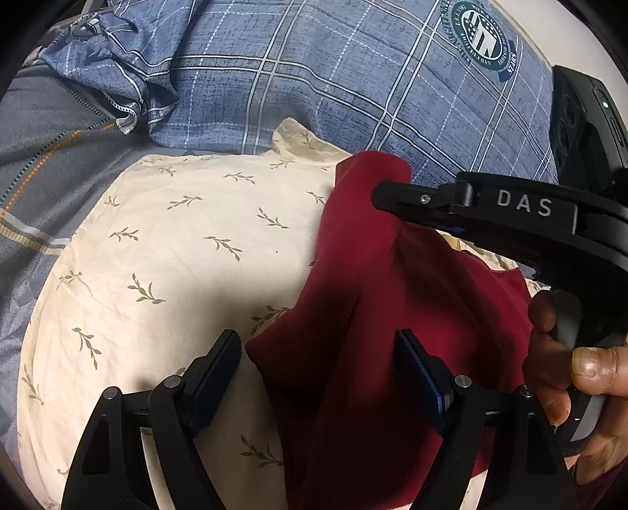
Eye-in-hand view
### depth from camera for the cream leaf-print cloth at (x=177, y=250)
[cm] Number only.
12.9

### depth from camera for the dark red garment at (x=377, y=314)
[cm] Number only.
10.7

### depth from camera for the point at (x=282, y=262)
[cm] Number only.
15.6

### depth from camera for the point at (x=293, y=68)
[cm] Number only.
18.9

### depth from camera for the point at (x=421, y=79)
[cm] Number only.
20.8

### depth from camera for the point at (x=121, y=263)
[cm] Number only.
11.1

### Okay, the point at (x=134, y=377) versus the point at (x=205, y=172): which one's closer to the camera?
point at (x=134, y=377)

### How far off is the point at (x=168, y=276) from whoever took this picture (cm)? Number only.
11.7

